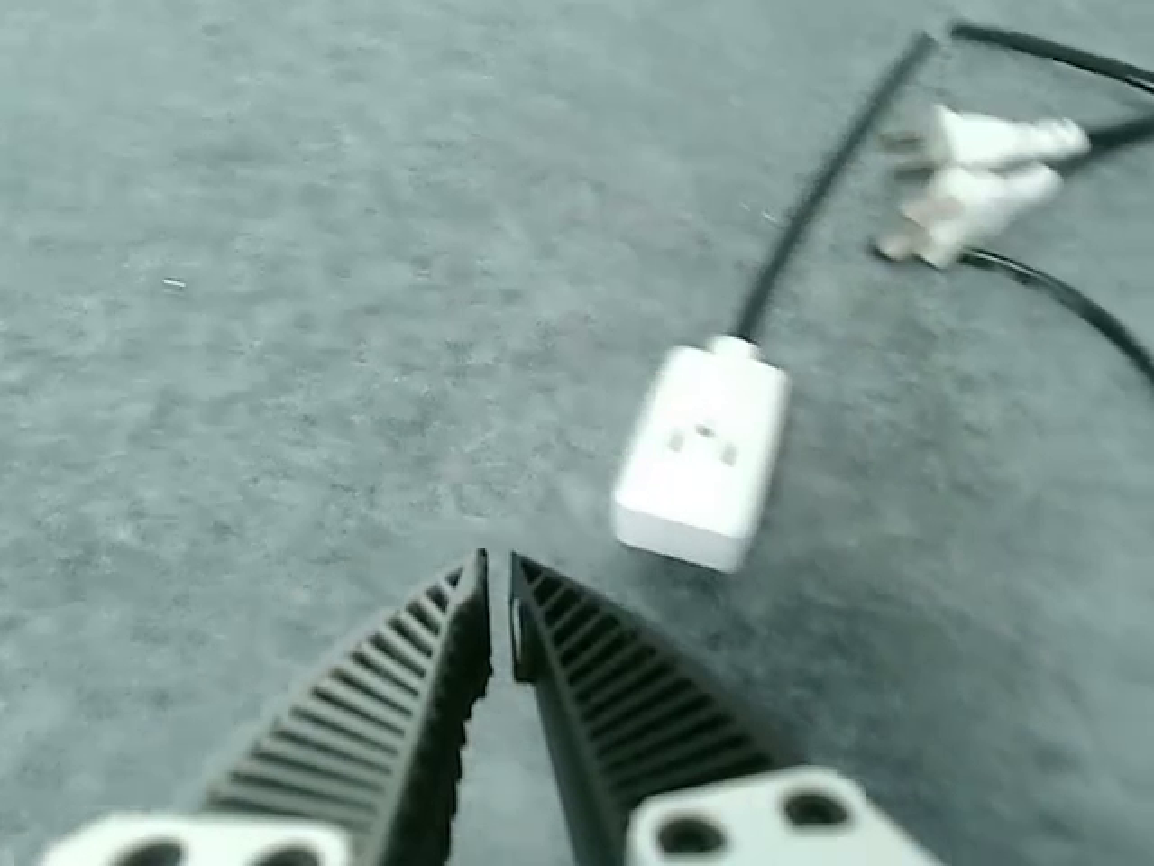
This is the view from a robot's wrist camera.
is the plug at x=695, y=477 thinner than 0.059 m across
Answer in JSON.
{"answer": true}
